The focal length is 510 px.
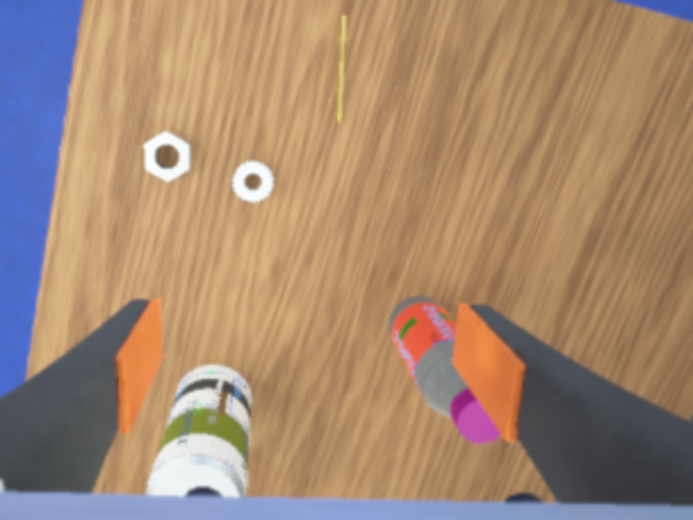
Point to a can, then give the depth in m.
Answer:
(206, 434), 0.348 m

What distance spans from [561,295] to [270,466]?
29.9cm

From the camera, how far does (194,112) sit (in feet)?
1.215

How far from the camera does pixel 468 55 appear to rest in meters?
0.391

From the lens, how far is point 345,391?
0.465 m

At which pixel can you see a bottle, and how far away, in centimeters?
(434,366), 35.6 centimeters

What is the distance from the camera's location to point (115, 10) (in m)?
0.338

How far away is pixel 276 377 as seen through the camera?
0.451 m

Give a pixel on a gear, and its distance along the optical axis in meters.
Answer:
[251,192], 0.385 meters

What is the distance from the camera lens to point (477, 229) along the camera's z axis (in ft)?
1.430

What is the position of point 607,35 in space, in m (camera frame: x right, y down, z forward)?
(0.191, -0.169, 0.403)

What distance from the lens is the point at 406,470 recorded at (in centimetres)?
50.0

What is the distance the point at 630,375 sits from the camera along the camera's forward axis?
0.500 m

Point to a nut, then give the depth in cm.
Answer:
(158, 165), 36.6 cm

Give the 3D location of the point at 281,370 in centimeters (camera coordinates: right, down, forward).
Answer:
(-6.1, 9.7, 45.0)
